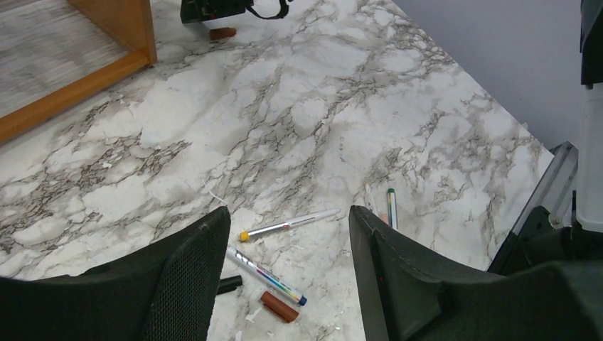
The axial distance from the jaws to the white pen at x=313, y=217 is 4.6 inches.
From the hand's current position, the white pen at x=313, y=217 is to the right.
